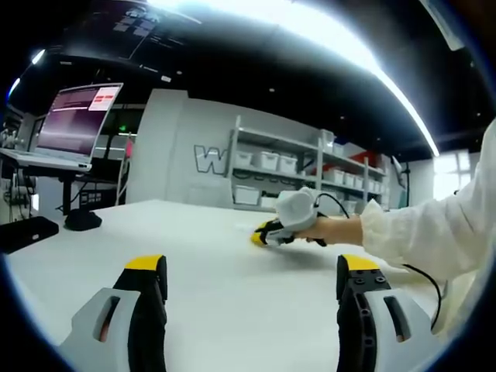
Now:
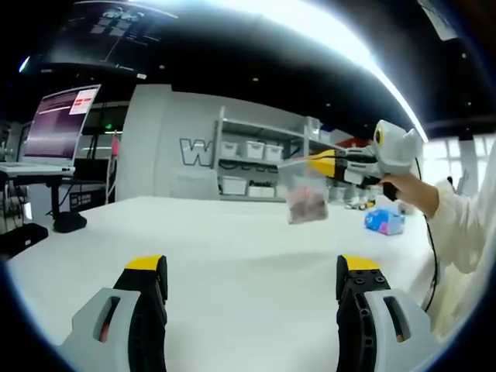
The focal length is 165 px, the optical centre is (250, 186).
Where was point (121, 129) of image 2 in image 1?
[135, 131]
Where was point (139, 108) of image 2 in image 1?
[155, 113]
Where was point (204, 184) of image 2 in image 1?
[217, 192]
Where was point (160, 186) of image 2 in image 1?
[172, 191]
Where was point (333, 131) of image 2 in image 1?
[346, 144]
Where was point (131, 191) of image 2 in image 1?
[143, 194]
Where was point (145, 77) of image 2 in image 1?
[169, 80]
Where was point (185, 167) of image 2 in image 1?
[198, 173]
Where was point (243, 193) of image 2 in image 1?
[255, 203]
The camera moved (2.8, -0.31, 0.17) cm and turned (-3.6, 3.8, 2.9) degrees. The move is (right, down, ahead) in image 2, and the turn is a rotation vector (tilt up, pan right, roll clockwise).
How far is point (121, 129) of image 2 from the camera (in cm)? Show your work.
Match in image 1: (135, 131)
Lens distortion: too large to triangulate
Depth by eye ≈ 250.9 cm
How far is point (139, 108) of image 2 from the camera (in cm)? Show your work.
Match in image 1: (155, 113)
Lens distortion: too large to triangulate
Depth by eye ≈ 220.6 cm
